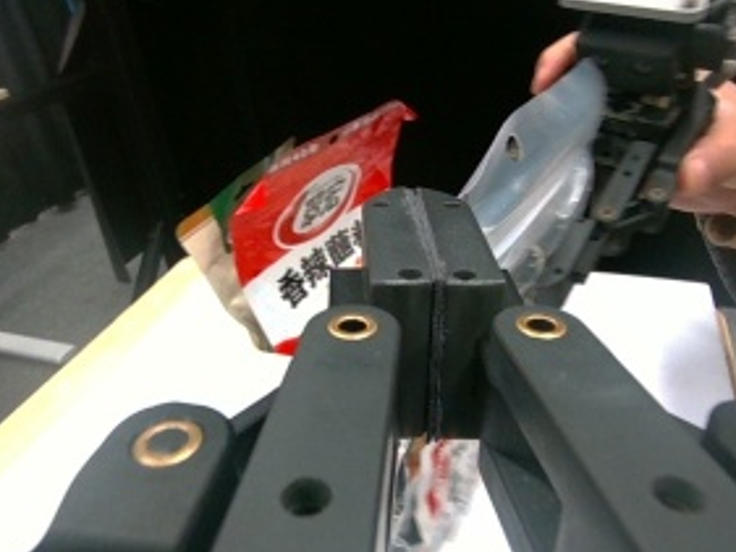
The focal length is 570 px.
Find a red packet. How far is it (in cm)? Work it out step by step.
Position in the image: (294, 221)
Edge pixels: (249, 304), (391, 103)
Size in pixels = √((391 − 249)² + (304 − 103)²) = 246 px
True size ≈ 17.3 cm
Distance = focal length × true size ÷ size in pixels = 570 × 17.3 ÷ 246 = 40.1 cm
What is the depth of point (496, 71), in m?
0.94
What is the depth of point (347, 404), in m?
0.06
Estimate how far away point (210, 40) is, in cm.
124.3
